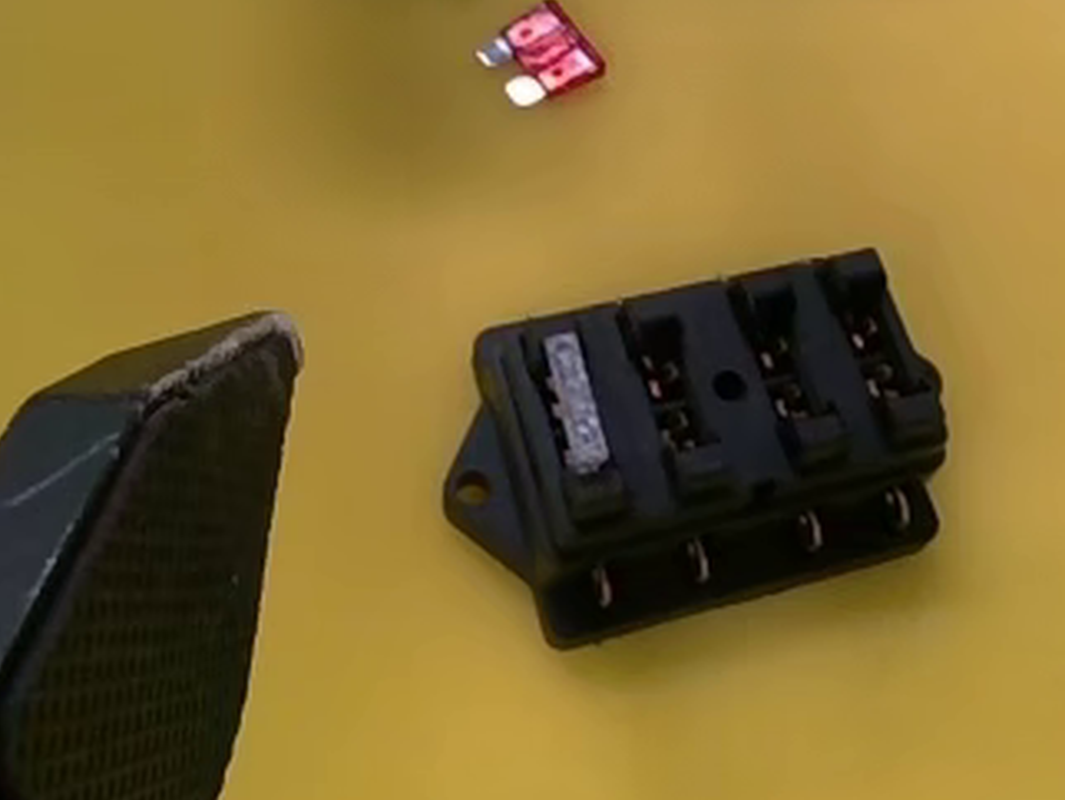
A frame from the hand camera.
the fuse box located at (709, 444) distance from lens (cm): 18.2
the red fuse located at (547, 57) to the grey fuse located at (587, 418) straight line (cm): 8.3
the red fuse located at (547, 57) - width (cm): 1.7
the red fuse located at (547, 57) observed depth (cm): 24.0
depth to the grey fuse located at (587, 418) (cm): 18.3
